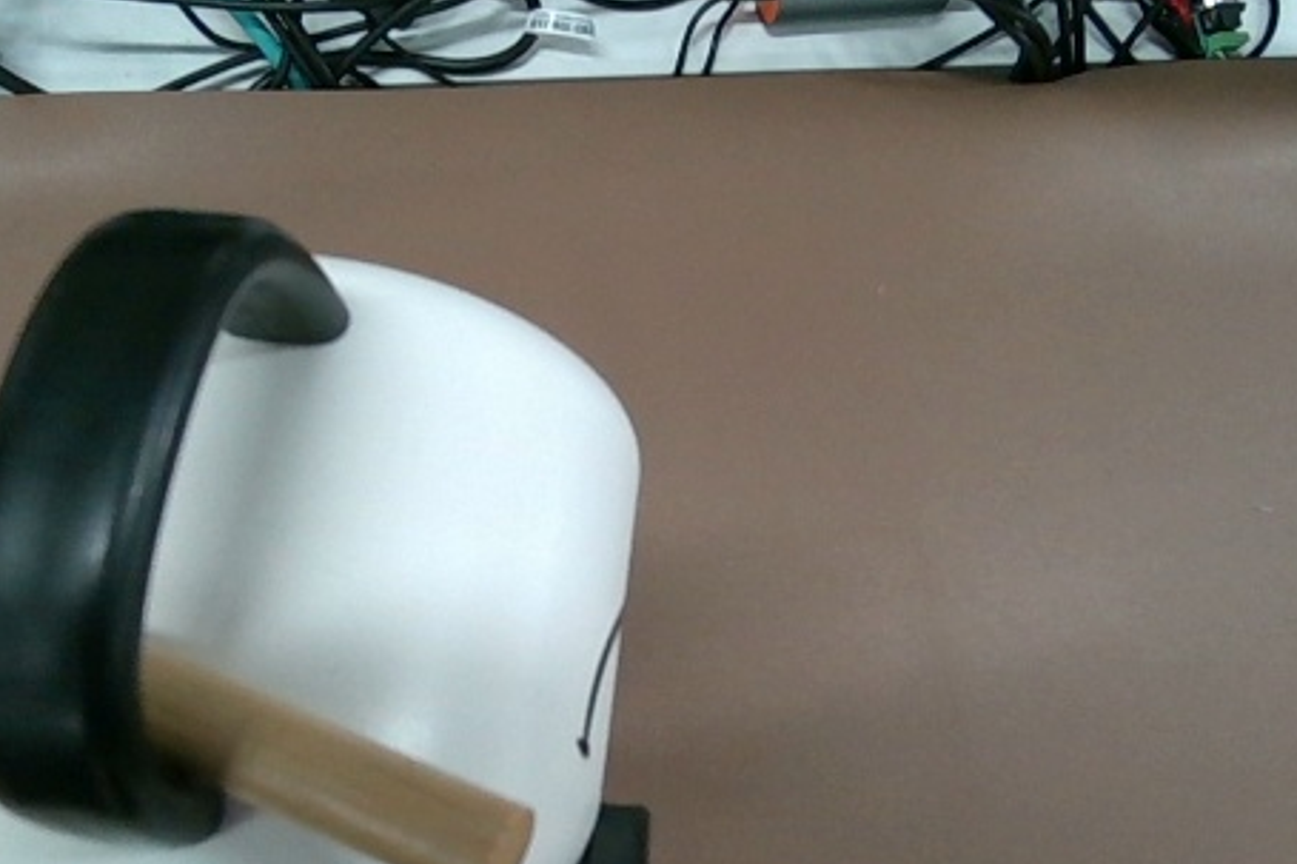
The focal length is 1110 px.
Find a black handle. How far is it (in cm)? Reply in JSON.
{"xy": [95, 400], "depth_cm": 8.8}
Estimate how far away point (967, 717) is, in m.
0.472
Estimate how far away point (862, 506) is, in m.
0.486
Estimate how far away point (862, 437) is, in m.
0.494
